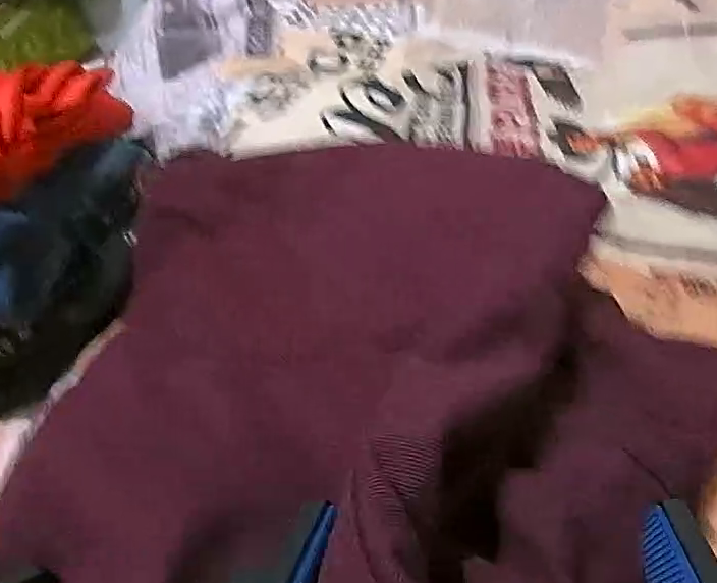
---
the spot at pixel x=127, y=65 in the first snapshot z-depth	652 millimeters
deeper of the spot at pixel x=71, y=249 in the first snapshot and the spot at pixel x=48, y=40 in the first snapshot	The spot at pixel x=48, y=40 in the first snapshot
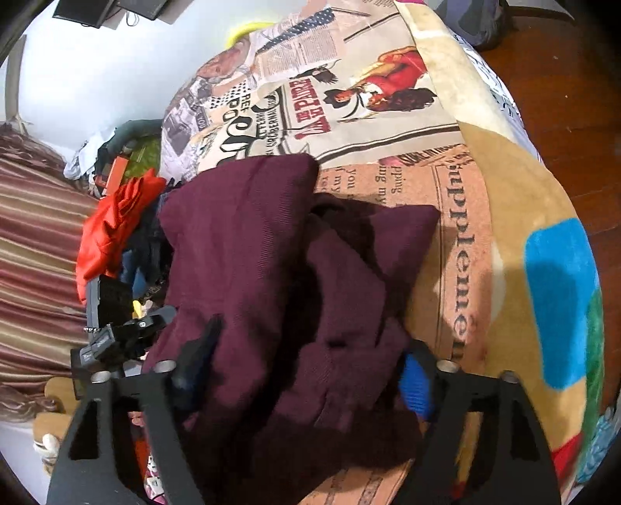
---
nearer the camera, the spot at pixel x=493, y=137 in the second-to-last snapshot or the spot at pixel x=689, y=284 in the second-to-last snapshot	The spot at pixel x=689, y=284 in the second-to-last snapshot
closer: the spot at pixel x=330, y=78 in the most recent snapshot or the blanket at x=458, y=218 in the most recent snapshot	The blanket at x=458, y=218 in the most recent snapshot
